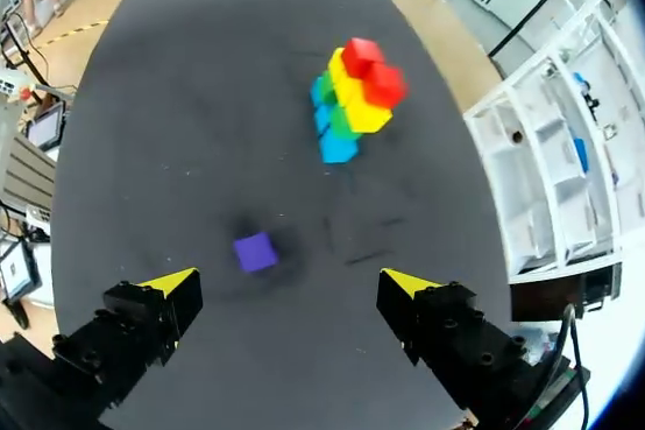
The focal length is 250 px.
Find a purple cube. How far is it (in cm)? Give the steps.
Pixel: (256, 253)
Endpoints: (238, 258), (272, 247)
Size in pixels = sqrt((272 - 238)^2 + (258 - 247)^2) = 36 px
True size: about 3.1 cm
Depth = focal length * true size / size in pixels = 250 * 3.1 / 36 = 21.5 cm
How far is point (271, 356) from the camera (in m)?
0.204
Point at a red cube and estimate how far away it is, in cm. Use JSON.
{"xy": [362, 54], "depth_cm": 19.8}
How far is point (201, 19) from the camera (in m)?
0.326
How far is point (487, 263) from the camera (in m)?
0.299
